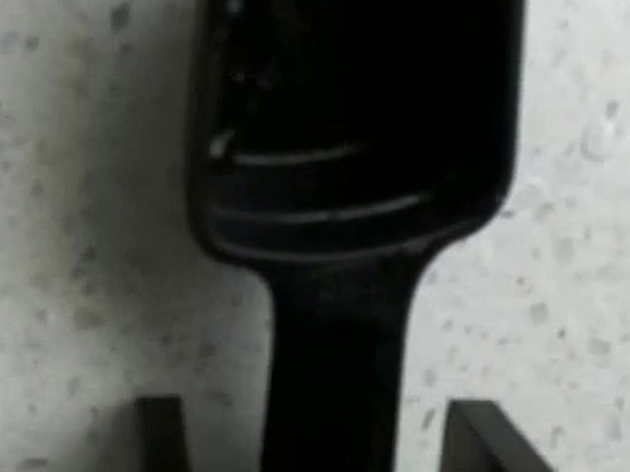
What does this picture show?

A black scoop-like utensil with a handle lies on a pale speckled surface, with the dark tips of what look like gripper fingers at the bottom edge.

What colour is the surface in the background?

Off-white with grey speckles

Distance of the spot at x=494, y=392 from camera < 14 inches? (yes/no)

Yes

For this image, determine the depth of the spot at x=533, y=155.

About 7.3 inches

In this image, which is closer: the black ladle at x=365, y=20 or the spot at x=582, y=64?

The black ladle at x=365, y=20

